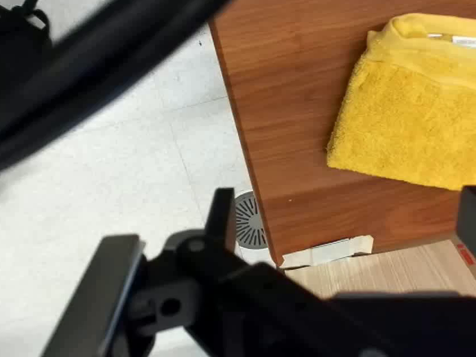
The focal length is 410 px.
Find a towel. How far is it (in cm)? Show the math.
Pixel: (438, 72)
Edge pixels: (403, 180), (457, 17)
Span in the image = sqrt((457 - 403)^2 + (180 - 17)^2) = 172 px
Physical span ≈ 18.7 cm
Distance from the camera = focal length * physical span / span in the image = 410 * 18.7 / 172 = 44.6 cm
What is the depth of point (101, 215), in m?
1.322
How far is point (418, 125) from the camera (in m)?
0.463
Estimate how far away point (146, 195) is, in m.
1.312
